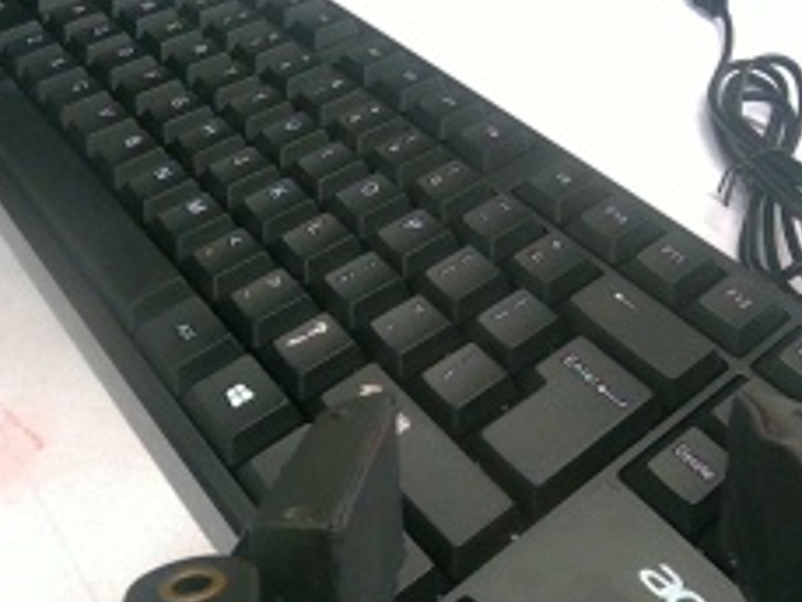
Prompt: If the photo is rotated 90 degrees clockwise, which ends up farther left: the space bar at pixel (138, 281) or the Shift key at pixel (565, 432)?
Response: The Shift key.

Prompt: Sorting the Shift key at pixel (565, 432) and the space bar at pixel (138, 281) by pixel row counted from the top, smallest first, which ends up first in the list: the space bar at pixel (138, 281) or the Shift key at pixel (565, 432)?
Response: The space bar.

Prompt: Cutting a strip off one side of this photo to lose the space bar at pixel (138, 281) but keep the Shift key at pixel (565, 432), which side should I cut, right or left?
Response: Left.

